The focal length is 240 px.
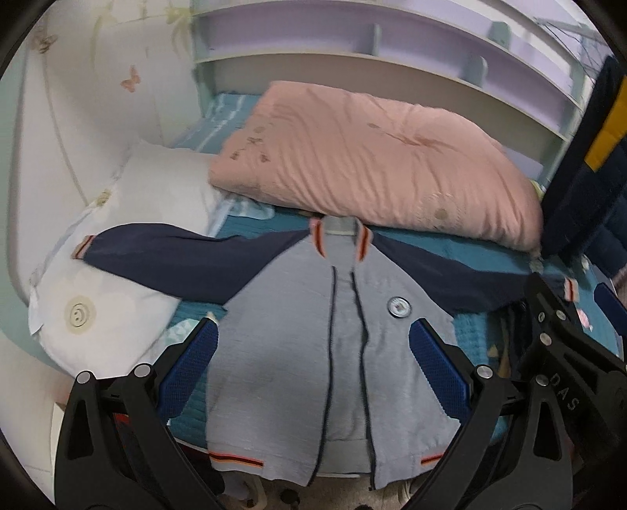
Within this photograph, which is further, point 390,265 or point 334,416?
point 390,265

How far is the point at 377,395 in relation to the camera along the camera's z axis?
32.9 cm

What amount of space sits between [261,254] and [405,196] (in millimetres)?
342

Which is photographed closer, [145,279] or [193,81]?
[145,279]

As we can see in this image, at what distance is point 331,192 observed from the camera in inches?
20.58

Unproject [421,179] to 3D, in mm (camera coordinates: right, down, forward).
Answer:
(236, -162, 482)

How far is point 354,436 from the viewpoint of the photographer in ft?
0.953

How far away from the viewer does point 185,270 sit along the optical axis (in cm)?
43.4

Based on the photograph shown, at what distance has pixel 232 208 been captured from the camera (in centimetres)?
57.2

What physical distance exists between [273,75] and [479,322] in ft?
3.662

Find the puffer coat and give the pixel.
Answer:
(579, 165)

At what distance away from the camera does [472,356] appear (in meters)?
0.356

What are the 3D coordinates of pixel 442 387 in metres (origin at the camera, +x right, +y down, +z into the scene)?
(0.051, 0.054, 0.076)

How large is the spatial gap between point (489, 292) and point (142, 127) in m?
1.047

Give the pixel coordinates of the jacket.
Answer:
(297, 353)

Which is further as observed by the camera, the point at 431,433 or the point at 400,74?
the point at 400,74

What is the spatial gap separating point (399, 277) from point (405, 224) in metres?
0.142

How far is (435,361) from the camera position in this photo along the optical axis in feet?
0.278

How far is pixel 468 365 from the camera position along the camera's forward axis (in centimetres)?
7.0
